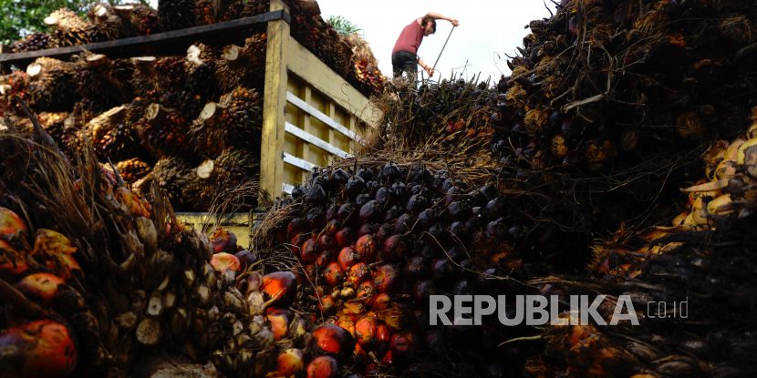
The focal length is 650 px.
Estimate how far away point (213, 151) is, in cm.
393.1
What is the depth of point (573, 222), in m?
2.026
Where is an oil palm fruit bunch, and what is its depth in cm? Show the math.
Position in the image: (103, 81)
Opposite edges: (77, 65), (130, 97)
Span in the image = sqrt((130 - 77)^2 + (97 - 65)^2) = 62 px
Actual span: about 43.2 cm
Distance from the camera = focal length * actual span / span in the image = 650 * 43.2 / 62 = 452.9 cm
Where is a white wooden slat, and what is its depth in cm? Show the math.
Position in the image: (320, 116)
Opposite edges: (286, 95), (358, 139)
Span in the image = sqrt((358 - 286)^2 + (139 - 95)^2) = 84 px
Actual span: about 52.8 cm
Distance from the camera = focal length * actual span / span in the image = 650 * 52.8 / 84 = 408.6 cm
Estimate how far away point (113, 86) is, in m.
4.462
